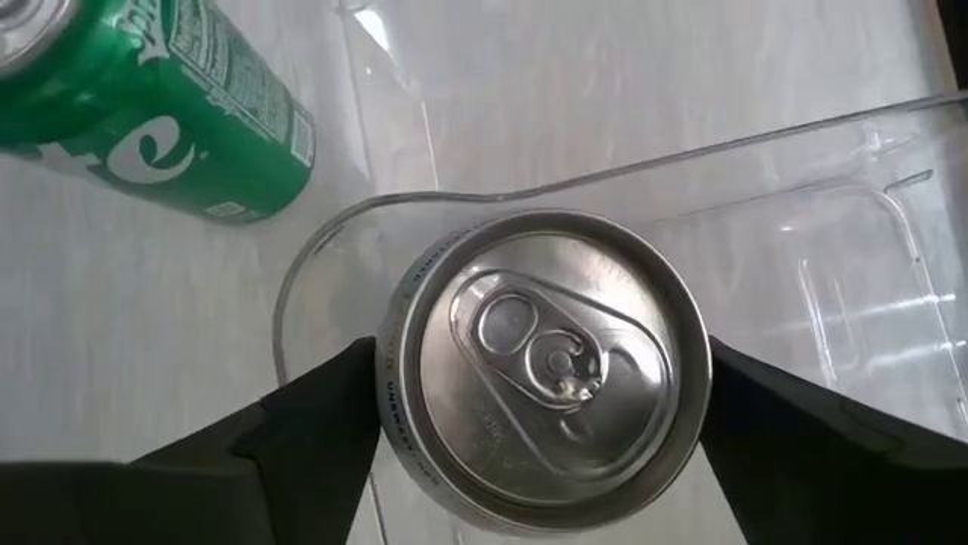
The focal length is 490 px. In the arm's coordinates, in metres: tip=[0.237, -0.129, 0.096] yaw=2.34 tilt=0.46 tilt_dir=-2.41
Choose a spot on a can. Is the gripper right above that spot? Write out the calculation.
Can: at (546, 364)
Going straight down, the gripper lands at: (542, 358)
Error right in the image ≈ -0.001 m
Error up in the image ≈ 0.000 m
Image right, in the arm's axes = (cos(yaw), sin(yaw)) = (cos(2.34), sin(2.34)) = (-0.696, 0.718)
Image up, in the arm's axes = (-sin(yaw), cos(yaw)) = (-0.718, -0.696)
Move = error right * image right + error up * image up = -0.001 * (-0.696, 0.718) + 0.000 * (-0.718, -0.696) = (0.001, -0.001) m
New position = tip + move = (0.237, -0.129) + (0.001, -0.001) = (0.238, -0.130) m
Length of the move = sqrt(0.001^2 + (-0.001)^2) = 0.001 m
Lined up (within 0.02 m)? 0.001 < 0.02, so yes
